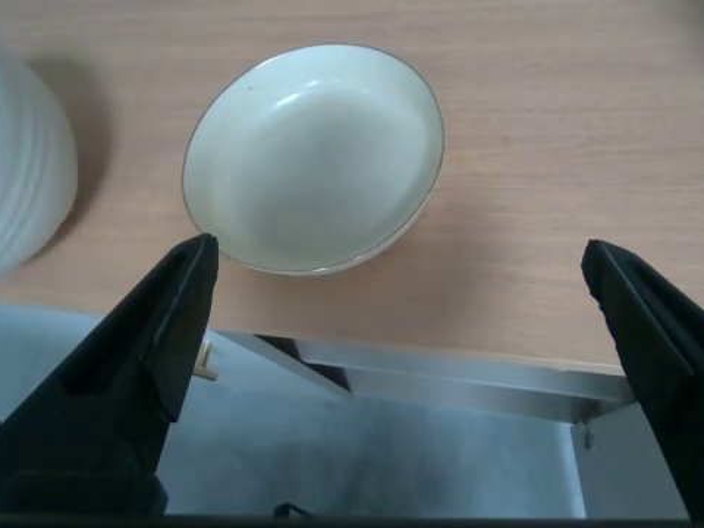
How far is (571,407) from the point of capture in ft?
2.53

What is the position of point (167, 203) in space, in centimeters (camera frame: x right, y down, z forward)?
(-11.2, -3.7, 29.8)

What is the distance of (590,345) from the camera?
0.720 feet

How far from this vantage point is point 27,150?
0.23 metres

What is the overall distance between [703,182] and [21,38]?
0.50m

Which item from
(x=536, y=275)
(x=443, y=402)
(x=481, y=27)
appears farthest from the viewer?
(x=443, y=402)

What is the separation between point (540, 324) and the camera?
227mm

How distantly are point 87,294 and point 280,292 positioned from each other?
115 mm

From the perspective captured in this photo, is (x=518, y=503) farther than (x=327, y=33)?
Yes

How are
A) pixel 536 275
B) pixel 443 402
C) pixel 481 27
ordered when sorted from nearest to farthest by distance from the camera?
pixel 536 275
pixel 481 27
pixel 443 402

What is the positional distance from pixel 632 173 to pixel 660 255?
0.163ft

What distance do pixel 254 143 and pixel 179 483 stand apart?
0.94m

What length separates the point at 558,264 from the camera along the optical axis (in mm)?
238

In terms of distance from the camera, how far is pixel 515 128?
279mm

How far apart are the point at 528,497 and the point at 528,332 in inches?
30.67

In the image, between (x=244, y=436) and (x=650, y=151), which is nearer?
(x=650, y=151)

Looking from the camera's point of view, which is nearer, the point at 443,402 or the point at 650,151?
the point at 650,151

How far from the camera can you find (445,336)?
23.3cm

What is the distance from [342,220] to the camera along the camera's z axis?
0.27m

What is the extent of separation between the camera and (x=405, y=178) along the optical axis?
10.89 inches

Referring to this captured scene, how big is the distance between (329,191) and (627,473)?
456mm

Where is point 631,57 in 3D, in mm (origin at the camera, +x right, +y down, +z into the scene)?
(172, -127, 288)

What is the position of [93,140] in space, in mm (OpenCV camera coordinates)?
(-177, -85, 334)
